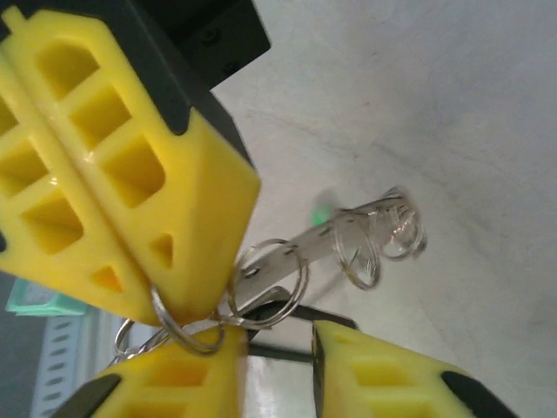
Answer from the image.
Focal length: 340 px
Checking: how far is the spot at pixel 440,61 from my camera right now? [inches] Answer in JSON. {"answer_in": 11.2}
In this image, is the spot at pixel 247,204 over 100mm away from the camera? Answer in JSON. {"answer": false}
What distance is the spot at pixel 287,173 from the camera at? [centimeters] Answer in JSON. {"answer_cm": 28.8}
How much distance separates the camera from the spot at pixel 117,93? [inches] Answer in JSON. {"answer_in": 2.4}
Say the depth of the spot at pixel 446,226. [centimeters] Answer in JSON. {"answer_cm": 22.5}
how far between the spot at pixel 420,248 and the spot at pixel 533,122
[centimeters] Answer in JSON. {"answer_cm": 12.4}
